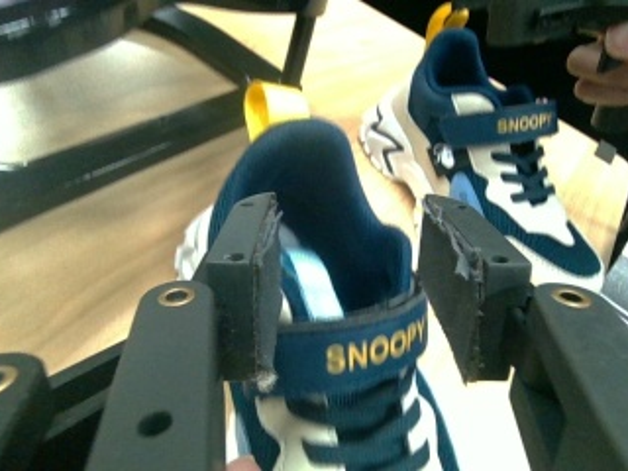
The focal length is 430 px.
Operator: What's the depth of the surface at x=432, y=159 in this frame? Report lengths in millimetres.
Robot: Around 284 mm.
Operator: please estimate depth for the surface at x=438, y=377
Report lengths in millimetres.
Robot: Depth: 230 mm.
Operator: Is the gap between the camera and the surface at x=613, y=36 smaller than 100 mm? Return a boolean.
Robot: False
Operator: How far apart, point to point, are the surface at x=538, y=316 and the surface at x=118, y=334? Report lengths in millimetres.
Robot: Straight line: 185 mm.
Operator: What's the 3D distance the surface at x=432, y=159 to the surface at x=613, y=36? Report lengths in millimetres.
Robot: 114 mm
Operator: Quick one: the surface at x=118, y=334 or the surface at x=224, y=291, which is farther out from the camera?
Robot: The farther one is the surface at x=118, y=334.
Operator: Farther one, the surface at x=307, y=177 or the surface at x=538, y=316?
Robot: The surface at x=307, y=177 is further.
